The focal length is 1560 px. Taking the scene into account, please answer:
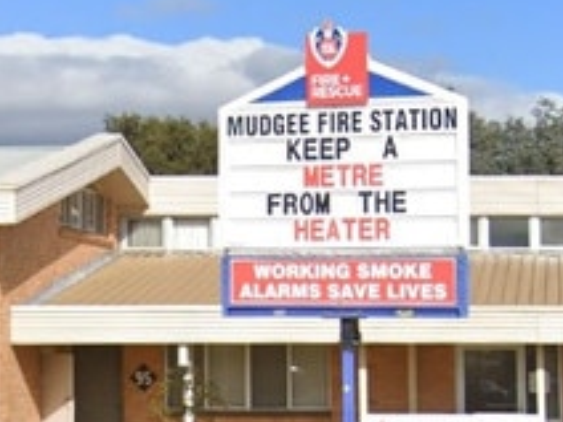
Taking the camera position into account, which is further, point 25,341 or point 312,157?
point 25,341

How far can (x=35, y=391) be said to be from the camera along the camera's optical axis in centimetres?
2252

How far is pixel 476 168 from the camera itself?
66581 millimetres

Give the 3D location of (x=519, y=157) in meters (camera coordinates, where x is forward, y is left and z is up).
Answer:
(69.69, -10.64, 2.41)

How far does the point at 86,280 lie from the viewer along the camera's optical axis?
24207mm

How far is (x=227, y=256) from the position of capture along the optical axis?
561 inches

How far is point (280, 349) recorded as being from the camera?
23296 mm

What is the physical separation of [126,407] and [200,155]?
40971 mm

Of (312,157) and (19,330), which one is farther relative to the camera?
(19,330)

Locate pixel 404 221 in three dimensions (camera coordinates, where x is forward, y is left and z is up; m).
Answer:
(13.82, -1.09, -0.09)

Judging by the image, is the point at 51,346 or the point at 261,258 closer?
the point at 261,258

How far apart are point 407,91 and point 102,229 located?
13.1 m

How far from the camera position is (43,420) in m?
22.8

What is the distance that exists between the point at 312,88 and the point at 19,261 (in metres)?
9.09

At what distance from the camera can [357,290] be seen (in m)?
13.8

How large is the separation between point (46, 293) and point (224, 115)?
9.35 metres

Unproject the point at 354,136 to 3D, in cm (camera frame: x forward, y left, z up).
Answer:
(1397, -65, 66)

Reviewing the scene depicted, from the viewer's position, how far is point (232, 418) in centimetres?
2330

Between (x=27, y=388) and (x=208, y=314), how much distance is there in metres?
2.79

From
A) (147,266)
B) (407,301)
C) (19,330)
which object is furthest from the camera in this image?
(147,266)

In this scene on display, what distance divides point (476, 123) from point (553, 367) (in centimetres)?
4943

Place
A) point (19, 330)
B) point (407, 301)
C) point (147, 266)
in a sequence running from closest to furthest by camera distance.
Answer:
point (407, 301) < point (19, 330) < point (147, 266)

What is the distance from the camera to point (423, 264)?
13.7m
